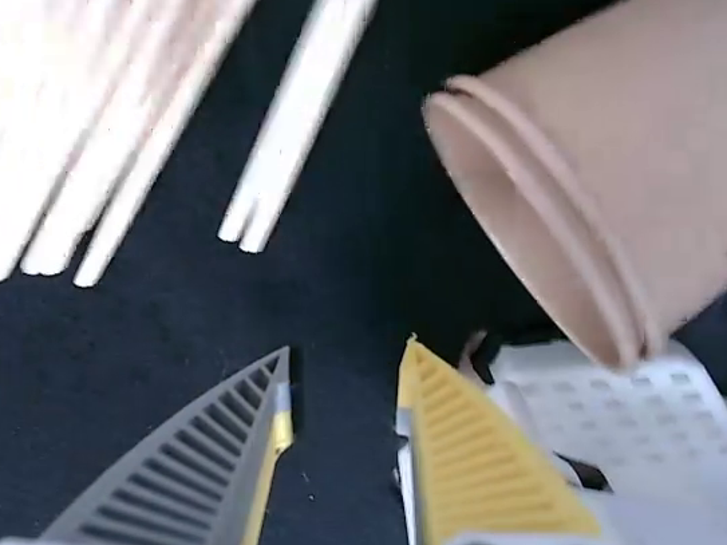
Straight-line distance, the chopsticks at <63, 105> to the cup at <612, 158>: 128 millimetres.
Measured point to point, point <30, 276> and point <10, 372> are 37 millimetres apart.
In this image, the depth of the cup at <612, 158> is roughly 112 millimetres.
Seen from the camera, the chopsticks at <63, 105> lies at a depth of 151 millimetres.
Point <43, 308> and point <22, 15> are 84 millimetres apart.
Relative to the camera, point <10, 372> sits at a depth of 192 millimetres.
